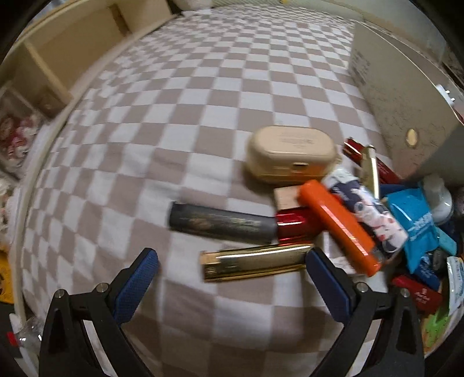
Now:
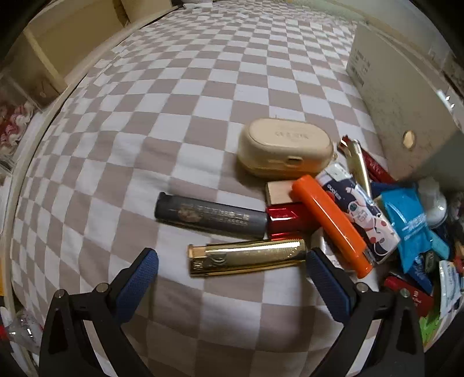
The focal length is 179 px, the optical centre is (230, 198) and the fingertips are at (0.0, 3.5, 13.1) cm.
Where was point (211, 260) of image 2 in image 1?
[223, 266]
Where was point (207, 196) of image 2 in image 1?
[218, 204]
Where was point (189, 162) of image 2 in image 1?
[199, 171]
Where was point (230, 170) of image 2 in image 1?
[239, 177]
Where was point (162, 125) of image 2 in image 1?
[170, 136]
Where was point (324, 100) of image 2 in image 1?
[327, 102]
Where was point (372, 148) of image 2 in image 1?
[377, 148]
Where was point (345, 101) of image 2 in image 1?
[347, 102]
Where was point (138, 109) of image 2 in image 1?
[145, 120]
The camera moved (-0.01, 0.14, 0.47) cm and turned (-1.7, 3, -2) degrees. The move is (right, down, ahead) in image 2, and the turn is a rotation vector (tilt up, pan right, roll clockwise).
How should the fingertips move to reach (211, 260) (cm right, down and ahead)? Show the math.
Same point in image 1: (223, 266)
Lens distortion: small
Without the rotation = (223, 266) rotated by (1.7, -3, 2) degrees = (211, 260)
Shift in x = 211 - 211 = 0 px, too small to triangulate
Depth: about 11.0 cm
Right of the camera: about -1.3 cm
Down from the camera: about 4.0 cm
From the fingertips = (right, down, depth) - fingertips = (-1.3, 4.0, 11.0) - (0.0, 3.5, 13.1) = (-1.3, 0.5, -2.1) cm
Is that point where the fingertips would close? yes
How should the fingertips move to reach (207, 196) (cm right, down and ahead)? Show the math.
Same point in image 1: (218, 204)
Lens distortion: small
Without the rotation = (218, 204) rotated by (1.7, -3, 2) degrees = (208, 198)
Shift in y = 198 - 196 = 2 px, too small to triangulate
Depth: about 13.6 cm
Right of the camera = (x - centre x) * depth / focal length = (207 - 230) * 13.6 / 179 = -1.7 cm
Down from the camera = (y - centre y) * depth / focal length = (196 - 198) * 13.6 / 179 = -0.2 cm
From the fingertips = (right, down, depth) - fingertips = (-1.7, -0.2, 13.6) - (0.0, 3.5, 13.1) = (-1.7, -3.7, 0.5) cm
Is that point where the fingertips would close? no
